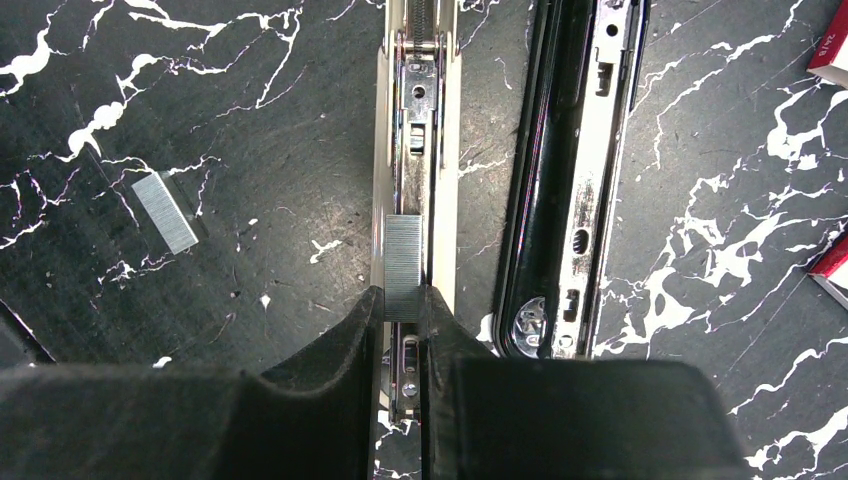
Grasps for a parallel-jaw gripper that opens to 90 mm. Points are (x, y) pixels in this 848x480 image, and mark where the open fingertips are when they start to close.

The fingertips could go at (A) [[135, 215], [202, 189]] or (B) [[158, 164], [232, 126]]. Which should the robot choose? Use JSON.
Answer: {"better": "A", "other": "finger_hits_object"}

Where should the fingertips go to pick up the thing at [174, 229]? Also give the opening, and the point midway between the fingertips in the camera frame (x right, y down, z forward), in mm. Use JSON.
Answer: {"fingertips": [[139, 230], [209, 193]], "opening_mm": 35, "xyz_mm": [-104, -13, 178]}

